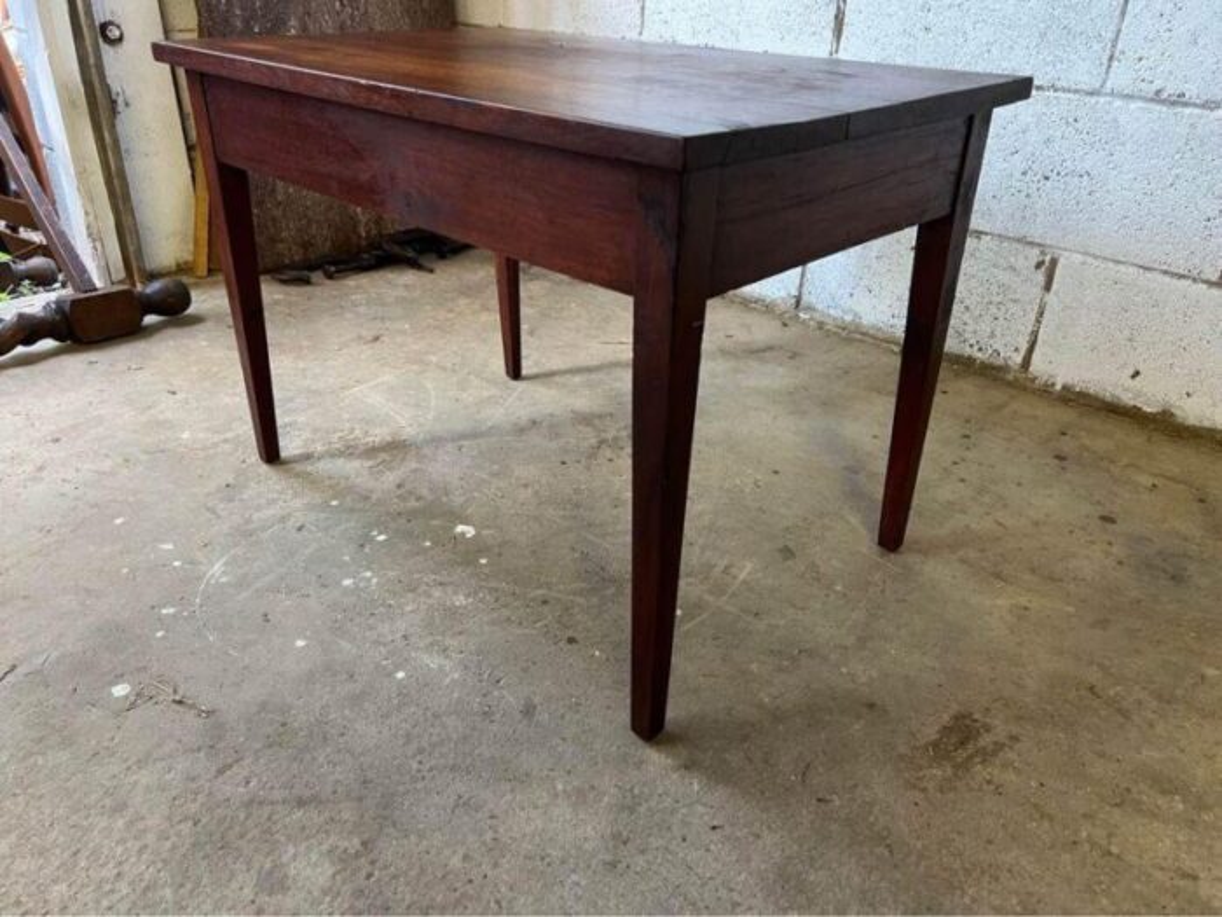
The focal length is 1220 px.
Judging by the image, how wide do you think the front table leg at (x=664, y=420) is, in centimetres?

4.3 cm

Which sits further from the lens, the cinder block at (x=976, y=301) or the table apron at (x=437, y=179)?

the cinder block

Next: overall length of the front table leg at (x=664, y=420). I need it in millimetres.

409 mm

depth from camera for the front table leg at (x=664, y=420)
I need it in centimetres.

90.8 cm

